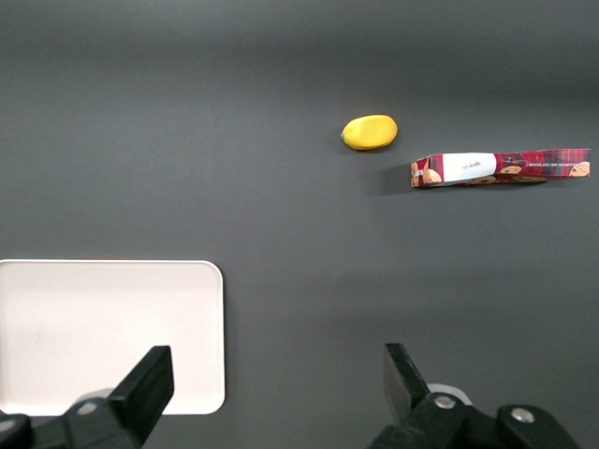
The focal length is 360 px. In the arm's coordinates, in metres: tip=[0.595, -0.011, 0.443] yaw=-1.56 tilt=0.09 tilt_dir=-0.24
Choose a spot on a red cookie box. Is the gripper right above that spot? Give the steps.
Red cookie box: at (450, 168)
Going straight down, the gripper lands at: (287, 240)
Gap right in the picture ~ 0.232 m
Gap up in the picture ~ 0.107 m
Picture right, in the arm's axes = (cos(yaw), sin(yaw)) = (cos(-1.56), sin(-1.56)) = (0.011, -1.000)
Picture up, in the arm's axes = (-sin(yaw), cos(yaw)) = (1.000, 0.011)
Move = gap right * picture right + gap up * picture up = 0.232 * (0.011, -1.000) + 0.107 * (1.000, 0.011) = (0.110, -0.231) m
New position = tip + move = (0.595, -0.011) + (0.110, -0.231) = (0.705, -0.242) m
Length of the move = sqrt(0.110**2 + (-0.231)**2) = 0.256 m
Lined up (within 0.02 m)? 0.256 >= 0.02, so no
